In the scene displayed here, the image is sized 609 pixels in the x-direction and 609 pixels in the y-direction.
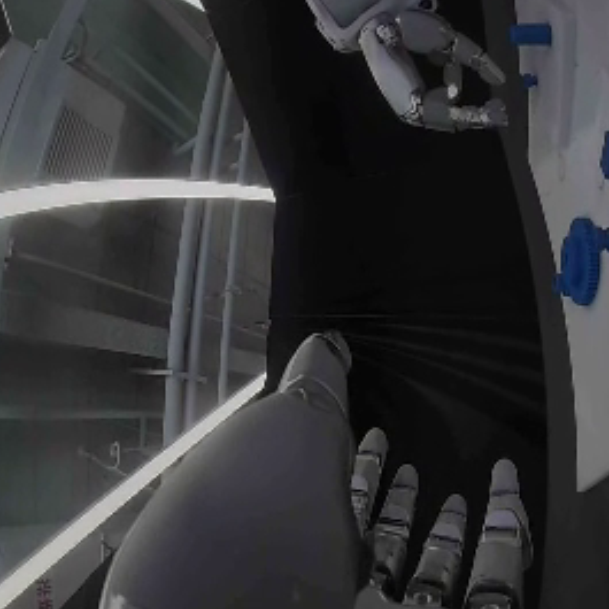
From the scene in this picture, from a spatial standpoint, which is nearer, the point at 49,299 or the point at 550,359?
the point at 550,359

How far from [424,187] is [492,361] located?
2.152ft

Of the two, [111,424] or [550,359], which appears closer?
[550,359]

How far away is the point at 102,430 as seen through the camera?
75.08 inches

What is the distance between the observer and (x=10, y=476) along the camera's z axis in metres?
1.30

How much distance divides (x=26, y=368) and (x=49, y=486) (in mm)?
691

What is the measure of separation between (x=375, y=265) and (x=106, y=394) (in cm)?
193.1

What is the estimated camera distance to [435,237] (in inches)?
48.71

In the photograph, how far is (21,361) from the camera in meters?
1.44

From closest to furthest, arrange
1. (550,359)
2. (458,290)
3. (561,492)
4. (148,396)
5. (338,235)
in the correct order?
1. (561,492)
2. (550,359)
3. (458,290)
4. (338,235)
5. (148,396)

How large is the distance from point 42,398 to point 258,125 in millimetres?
1873

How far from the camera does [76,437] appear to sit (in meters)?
1.76

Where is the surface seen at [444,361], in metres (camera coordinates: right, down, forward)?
(0.525, 0.154, 1.090)

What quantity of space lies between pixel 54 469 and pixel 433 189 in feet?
8.62

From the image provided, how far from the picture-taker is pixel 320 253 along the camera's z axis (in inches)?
62.82

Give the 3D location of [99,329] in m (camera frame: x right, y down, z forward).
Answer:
(-1.418, 0.081, 1.887)

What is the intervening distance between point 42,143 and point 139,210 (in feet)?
2.73

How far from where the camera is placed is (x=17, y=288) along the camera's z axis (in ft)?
4.69

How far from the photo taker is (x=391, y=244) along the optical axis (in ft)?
4.47

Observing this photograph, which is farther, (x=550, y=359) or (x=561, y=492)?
(x=550, y=359)

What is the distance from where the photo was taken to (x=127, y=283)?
2.12m

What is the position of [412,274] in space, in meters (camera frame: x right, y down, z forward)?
(0.452, -0.112, 1.282)

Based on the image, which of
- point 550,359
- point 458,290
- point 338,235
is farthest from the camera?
point 338,235
